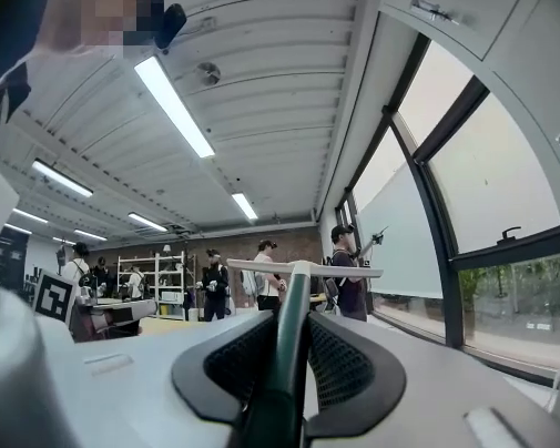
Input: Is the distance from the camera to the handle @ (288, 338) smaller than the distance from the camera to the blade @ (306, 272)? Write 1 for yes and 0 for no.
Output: 1
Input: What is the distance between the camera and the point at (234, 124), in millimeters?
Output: about 1823 millimeters
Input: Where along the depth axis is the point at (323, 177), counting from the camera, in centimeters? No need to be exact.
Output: about 288 centimeters
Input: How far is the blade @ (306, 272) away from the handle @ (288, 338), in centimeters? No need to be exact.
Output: about 7 centimeters
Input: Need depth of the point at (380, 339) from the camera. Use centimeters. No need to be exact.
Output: about 6 centimeters
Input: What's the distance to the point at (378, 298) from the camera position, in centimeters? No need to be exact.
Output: about 199 centimeters
